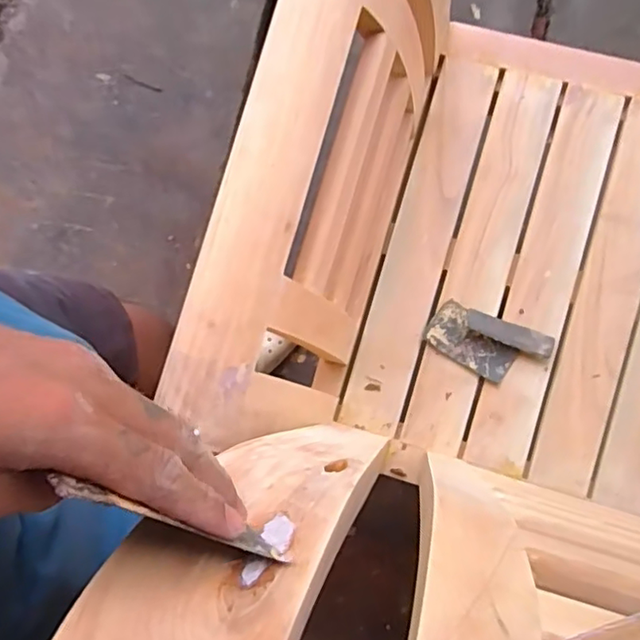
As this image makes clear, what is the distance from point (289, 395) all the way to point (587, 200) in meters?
0.479

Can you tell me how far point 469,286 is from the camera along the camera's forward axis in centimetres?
74.8

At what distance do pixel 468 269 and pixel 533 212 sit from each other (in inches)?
4.51

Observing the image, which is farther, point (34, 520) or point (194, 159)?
point (194, 159)

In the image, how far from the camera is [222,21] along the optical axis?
53.21 inches

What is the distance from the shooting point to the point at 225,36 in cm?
134.1

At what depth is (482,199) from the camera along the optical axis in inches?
30.46

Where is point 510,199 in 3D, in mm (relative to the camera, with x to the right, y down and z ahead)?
(253, -158, 771)

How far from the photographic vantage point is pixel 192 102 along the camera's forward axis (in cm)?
132.5

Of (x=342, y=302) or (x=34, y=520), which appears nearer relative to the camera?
(x=34, y=520)

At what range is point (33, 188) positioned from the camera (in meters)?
1.332

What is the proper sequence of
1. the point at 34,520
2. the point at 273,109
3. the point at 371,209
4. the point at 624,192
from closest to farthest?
the point at 34,520, the point at 273,109, the point at 371,209, the point at 624,192

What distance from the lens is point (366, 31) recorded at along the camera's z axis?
593mm

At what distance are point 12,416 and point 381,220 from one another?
23.63 inches

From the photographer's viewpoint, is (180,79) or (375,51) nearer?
(375,51)

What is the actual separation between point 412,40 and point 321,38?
14.6cm

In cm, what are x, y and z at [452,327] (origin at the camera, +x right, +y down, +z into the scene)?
(17.1, 1.1, 73.6)

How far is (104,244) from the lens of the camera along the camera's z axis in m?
1.282

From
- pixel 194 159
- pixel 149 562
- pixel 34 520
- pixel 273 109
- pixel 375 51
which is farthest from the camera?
pixel 194 159

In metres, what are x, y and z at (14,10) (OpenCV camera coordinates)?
(-0.677, -0.685, 1.426)

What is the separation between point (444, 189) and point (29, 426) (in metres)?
0.690

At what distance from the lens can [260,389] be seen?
533mm

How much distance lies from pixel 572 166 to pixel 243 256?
484 mm
